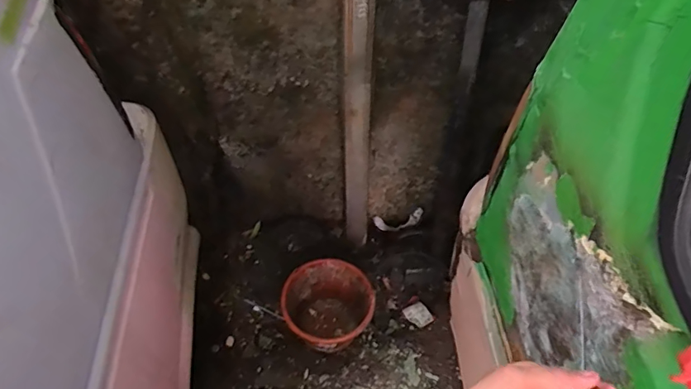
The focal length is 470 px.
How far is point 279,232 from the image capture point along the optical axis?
167.2cm

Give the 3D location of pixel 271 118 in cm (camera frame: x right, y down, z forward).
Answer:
(-21.3, -21.8, 136.4)

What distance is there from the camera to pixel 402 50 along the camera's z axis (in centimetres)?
124.2

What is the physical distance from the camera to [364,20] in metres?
1.060

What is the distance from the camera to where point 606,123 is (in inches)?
16.71

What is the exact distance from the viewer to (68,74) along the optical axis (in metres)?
0.681

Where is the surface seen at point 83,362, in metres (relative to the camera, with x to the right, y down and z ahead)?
(-0.379, 0.242, 0.685)

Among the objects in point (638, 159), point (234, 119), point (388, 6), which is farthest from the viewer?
point (234, 119)

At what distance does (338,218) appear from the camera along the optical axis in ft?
5.577

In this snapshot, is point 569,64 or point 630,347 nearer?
point 630,347

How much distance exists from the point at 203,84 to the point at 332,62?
1.134 ft

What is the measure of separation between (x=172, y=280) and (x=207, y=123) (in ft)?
1.646

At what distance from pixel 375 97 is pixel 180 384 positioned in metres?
0.858

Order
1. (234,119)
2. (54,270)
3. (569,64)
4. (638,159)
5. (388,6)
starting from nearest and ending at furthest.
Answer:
1. (638,159)
2. (569,64)
3. (54,270)
4. (388,6)
5. (234,119)

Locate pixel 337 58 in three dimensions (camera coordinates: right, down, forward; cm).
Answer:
(-2.0, -35.3, 123.0)

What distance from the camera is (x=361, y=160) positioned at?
1401mm

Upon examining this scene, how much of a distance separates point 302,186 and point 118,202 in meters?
0.835

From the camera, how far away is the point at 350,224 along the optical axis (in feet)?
5.235

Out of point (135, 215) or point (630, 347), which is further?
point (135, 215)

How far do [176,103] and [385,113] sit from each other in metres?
0.548

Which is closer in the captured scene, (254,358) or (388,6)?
(388,6)

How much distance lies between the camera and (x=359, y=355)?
1.497 m

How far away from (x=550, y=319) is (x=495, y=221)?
197 mm
